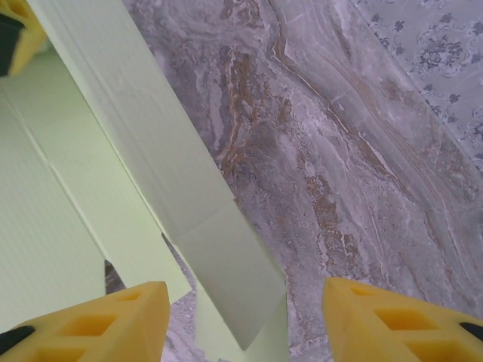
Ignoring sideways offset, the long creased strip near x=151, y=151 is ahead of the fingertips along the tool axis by 3.2 centimeters.
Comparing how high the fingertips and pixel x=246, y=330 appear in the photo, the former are higher.
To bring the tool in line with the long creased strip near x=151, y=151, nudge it left.
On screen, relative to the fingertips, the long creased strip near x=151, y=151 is higher.
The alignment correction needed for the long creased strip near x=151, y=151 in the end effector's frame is 3.4 centimeters to the left and 3.6 centimeters up.
